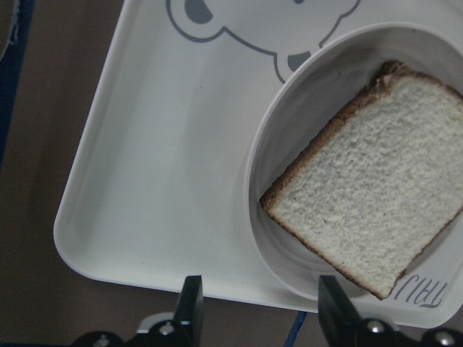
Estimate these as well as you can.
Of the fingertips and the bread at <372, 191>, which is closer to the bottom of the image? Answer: the fingertips
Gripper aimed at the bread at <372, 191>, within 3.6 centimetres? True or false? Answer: false
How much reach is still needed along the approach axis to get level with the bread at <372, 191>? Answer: 2.0 inches
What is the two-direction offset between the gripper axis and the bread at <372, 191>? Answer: right 2.9 inches; up 1.7 inches
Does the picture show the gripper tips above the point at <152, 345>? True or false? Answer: true
